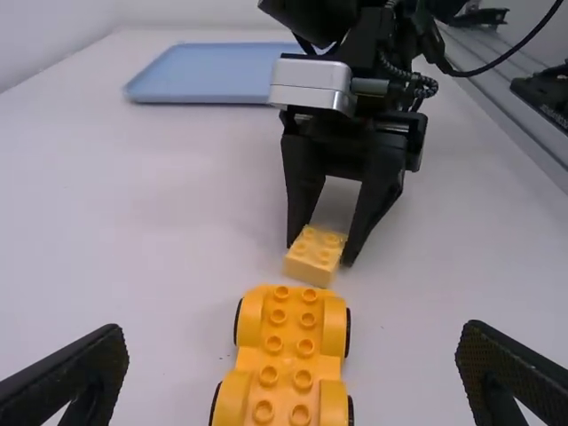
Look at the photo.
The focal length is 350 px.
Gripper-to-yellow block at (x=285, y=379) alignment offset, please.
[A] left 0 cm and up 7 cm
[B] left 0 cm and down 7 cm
[B]
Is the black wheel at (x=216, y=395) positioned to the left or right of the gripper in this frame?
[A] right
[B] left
[B]
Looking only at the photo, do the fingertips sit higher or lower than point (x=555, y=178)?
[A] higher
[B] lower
[B]
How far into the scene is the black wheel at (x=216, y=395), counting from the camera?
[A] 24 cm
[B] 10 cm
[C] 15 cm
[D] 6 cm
[C]
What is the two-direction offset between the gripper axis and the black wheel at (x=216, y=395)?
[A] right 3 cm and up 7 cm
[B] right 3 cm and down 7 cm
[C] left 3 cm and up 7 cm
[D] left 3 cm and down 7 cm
[D]
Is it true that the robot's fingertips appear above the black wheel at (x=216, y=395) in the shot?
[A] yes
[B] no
[A]
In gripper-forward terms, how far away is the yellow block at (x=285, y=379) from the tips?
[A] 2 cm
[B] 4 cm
[B]
